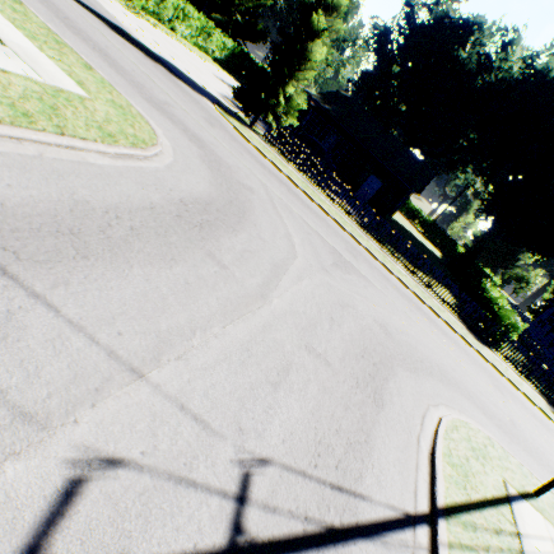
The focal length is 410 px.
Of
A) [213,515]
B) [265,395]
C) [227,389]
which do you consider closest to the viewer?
[213,515]

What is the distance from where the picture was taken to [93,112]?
974cm

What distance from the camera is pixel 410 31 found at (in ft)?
168

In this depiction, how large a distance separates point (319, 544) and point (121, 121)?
32.9ft

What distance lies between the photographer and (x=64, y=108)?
348 inches

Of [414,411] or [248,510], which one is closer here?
[248,510]

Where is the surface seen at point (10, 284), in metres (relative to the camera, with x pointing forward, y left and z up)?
(4.49, 2.76, -0.11)

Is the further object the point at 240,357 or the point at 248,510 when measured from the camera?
the point at 240,357

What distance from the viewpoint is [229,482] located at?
411 cm

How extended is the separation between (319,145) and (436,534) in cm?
2623

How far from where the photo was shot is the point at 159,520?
3367 millimetres

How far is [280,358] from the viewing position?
671cm

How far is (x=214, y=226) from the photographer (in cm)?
942

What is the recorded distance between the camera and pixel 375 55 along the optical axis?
57.1 metres

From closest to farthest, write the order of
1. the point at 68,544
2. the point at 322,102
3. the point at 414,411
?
the point at 68,544 < the point at 414,411 < the point at 322,102

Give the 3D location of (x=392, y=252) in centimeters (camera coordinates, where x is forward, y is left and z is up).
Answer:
(2482, -716, 140)

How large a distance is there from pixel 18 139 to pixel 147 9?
104 feet

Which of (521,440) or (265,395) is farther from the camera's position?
(521,440)

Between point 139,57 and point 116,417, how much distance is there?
723 inches

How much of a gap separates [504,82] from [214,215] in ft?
141

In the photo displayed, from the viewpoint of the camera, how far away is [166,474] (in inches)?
148

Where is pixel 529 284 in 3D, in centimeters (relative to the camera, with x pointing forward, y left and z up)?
(6603, -4264, -138)

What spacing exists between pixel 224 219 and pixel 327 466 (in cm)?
651
